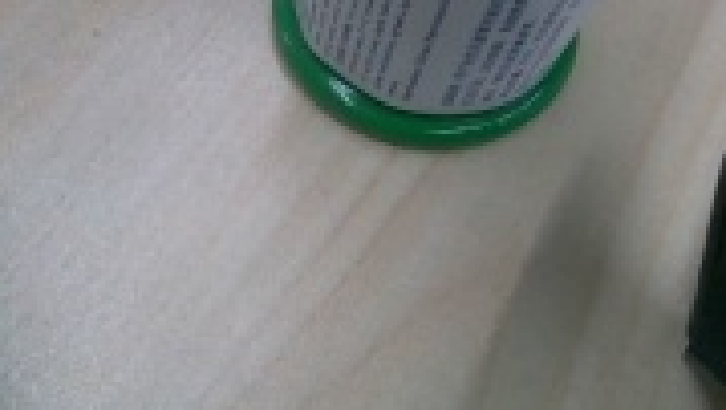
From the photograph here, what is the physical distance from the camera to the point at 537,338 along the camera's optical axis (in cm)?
10.9

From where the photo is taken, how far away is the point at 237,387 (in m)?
0.099

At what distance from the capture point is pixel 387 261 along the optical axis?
109 millimetres

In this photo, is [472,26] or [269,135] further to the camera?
[269,135]

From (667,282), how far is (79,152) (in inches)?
2.89

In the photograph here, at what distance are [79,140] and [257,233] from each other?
0.025 metres

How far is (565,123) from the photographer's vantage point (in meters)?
0.121

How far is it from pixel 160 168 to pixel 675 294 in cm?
6.4

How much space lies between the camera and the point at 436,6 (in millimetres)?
88

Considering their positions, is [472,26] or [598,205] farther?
[598,205]

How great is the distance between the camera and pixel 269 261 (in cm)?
10.6

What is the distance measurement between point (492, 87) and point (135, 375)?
0.052 meters

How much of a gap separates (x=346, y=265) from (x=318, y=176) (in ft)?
0.039

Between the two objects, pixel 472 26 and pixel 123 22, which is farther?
pixel 123 22

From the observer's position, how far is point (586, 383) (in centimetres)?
10.8

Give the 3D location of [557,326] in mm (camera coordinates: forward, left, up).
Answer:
(110, -22, -14)

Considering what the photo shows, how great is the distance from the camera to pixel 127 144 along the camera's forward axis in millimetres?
108

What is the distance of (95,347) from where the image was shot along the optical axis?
9.8 cm

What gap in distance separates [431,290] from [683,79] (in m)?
0.048

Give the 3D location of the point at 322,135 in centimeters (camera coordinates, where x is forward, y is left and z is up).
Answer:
(11.3, 0.6, 0.9)

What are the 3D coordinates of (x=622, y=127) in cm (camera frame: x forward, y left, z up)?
(12.2, -3.3, 1.0)
